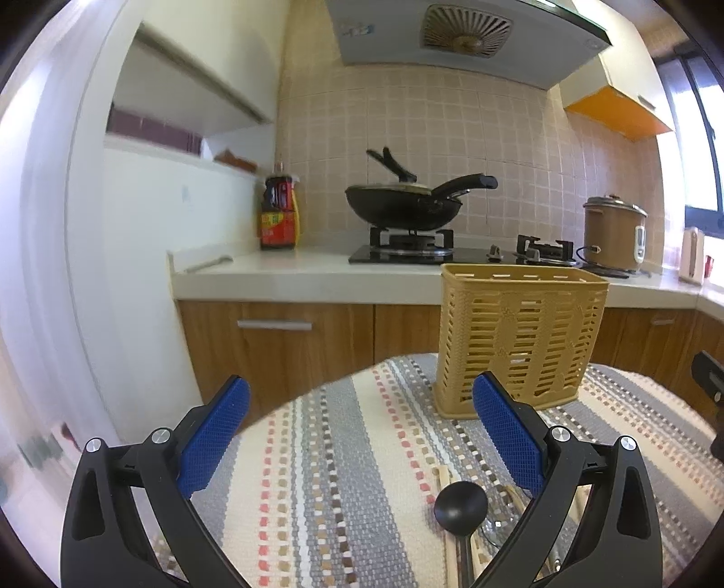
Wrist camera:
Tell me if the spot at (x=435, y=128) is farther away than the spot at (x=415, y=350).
yes
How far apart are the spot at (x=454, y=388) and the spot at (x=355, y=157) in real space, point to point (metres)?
0.912
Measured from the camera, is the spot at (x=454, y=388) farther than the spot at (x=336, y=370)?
no
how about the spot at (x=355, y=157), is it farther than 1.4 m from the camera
no
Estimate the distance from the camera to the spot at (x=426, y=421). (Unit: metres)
0.254
